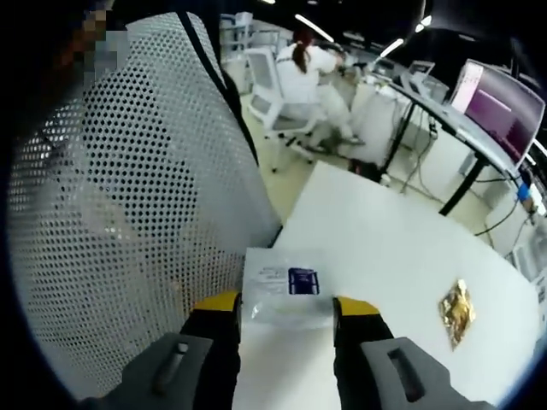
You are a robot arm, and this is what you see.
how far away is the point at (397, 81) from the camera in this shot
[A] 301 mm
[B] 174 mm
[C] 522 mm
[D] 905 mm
A
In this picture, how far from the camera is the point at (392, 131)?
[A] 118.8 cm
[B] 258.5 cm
A
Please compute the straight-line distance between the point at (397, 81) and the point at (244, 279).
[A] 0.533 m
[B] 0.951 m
A
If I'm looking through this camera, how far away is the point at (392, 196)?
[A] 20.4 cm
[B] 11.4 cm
A
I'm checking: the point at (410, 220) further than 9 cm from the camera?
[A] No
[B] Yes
B
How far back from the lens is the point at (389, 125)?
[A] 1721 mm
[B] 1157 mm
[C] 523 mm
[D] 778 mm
B
